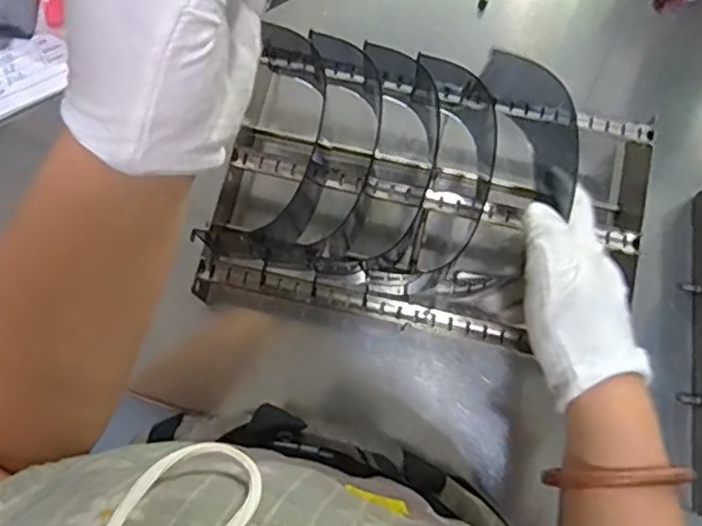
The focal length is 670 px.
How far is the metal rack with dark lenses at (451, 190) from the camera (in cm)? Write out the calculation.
Endpoints: (230, 156), (643, 221)
Real size ≈ 32.5 cm
Apparent size = √((643 - 230)² + (221 - 156)²) = 418 px
Distance from the camera = focal length × real size / apparent size = 670 × 32.5 / 418 = 52.1 cm
